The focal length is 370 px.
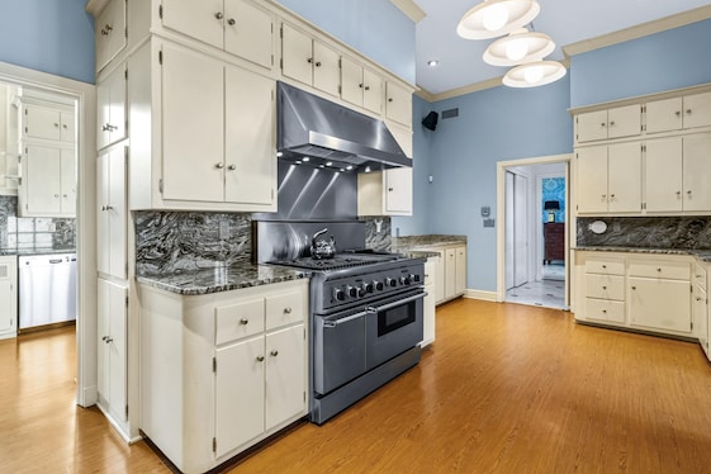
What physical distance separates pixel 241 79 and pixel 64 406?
2620 mm

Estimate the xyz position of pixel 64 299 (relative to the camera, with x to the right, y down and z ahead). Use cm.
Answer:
(-362, 78, 452)

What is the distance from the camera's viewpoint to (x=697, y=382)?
3.07m

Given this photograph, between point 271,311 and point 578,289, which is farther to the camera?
point 578,289

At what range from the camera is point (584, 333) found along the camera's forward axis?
14.6 ft

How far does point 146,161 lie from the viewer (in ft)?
6.61

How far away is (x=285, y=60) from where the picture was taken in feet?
8.63

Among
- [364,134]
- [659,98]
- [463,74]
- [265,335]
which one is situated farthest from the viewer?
[463,74]

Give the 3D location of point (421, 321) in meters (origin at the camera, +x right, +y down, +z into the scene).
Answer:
(0.61, 0.78, 3.38)

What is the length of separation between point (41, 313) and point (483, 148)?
22.0 feet

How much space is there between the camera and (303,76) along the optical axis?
2773 millimetres

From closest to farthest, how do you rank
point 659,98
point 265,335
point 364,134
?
point 265,335
point 364,134
point 659,98

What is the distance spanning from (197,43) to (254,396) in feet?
6.66

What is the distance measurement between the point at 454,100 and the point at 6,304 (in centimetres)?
699

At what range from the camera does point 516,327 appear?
4673 millimetres

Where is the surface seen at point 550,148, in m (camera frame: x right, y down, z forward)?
(2.98, -1.34, 5.66)

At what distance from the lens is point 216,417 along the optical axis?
186 centimetres

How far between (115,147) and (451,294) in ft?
16.6

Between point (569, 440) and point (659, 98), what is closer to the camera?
point (569, 440)

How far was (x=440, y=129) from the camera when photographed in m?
6.80

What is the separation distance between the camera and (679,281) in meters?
4.08

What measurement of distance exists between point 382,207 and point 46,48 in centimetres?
281
